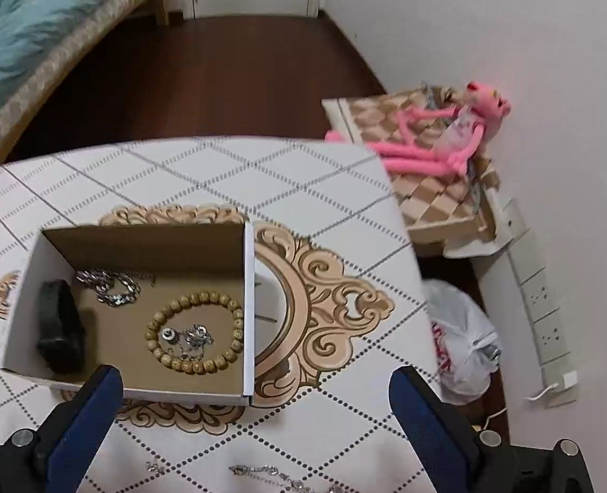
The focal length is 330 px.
Question: Compare the depth of the point at column 227, row 328 and the point at column 84, row 20; which is closer to the camera?
Answer: the point at column 227, row 328

Question: Compare the depth of the point at column 440, row 72 and the point at column 31, row 268; which is closer to the camera?
Answer: the point at column 31, row 268

Question: Compare the depth of the point at column 290, row 484 and the point at column 368, row 12; which is closer to the camera?
Answer: the point at column 290, row 484

Question: Could you estimate how far the point at column 244, row 131 is from the camera in inches?
Answer: approx. 42.7 inches

